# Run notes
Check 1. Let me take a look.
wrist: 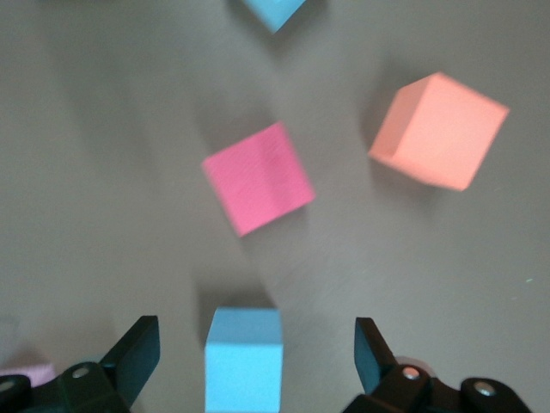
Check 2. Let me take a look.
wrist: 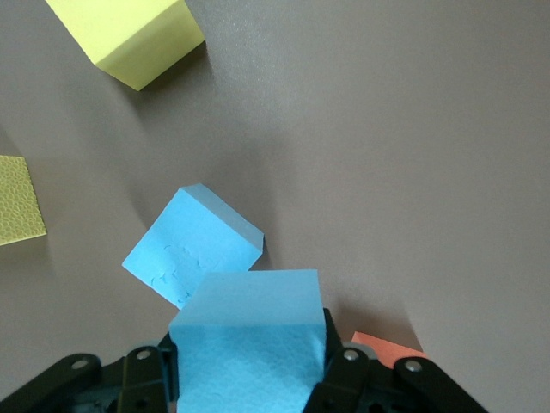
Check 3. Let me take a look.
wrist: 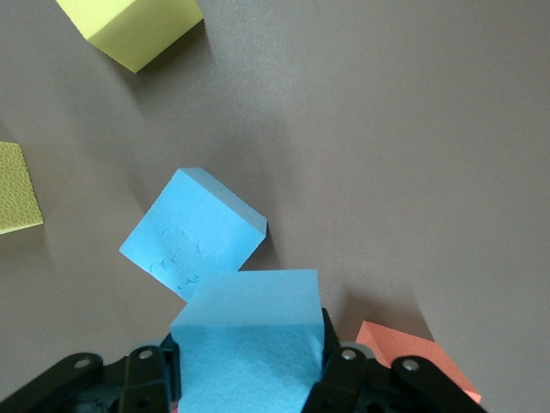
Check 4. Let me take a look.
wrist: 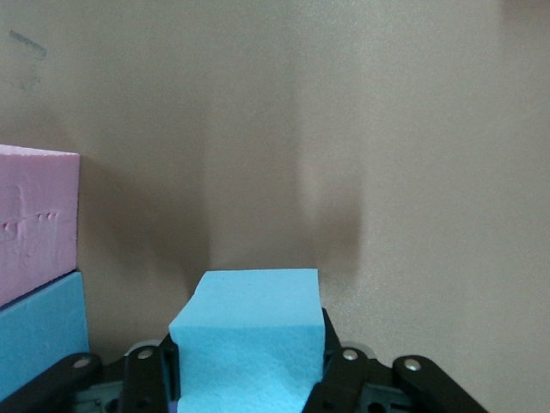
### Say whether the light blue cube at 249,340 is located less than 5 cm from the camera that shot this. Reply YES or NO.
NO

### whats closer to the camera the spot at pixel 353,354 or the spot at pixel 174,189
the spot at pixel 353,354

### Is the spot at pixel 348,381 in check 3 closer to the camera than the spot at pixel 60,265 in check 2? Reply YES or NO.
YES

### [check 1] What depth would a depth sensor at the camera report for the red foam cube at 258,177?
about 23.2 cm

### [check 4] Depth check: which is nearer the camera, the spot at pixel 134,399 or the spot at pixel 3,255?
the spot at pixel 134,399

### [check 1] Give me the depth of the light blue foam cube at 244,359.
about 25.4 cm

